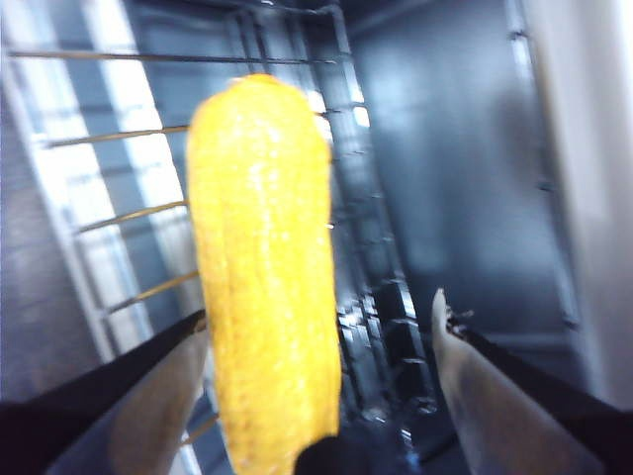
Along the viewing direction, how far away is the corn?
0.126 m.
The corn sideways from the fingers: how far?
Left 0.017 m.
